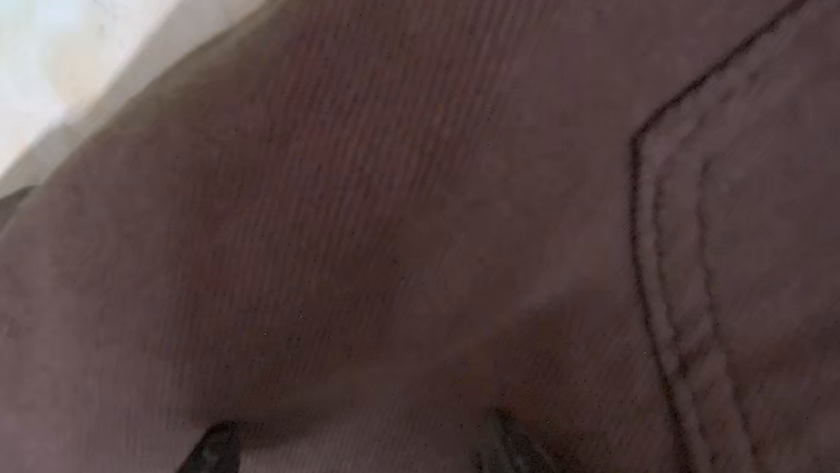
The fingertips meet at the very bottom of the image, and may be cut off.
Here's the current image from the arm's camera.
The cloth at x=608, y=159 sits 8.6 centimetres from the camera.
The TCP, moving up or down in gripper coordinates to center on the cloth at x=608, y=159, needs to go 5.3 centimetres up.
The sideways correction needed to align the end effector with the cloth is 4.3 centimetres to the right.
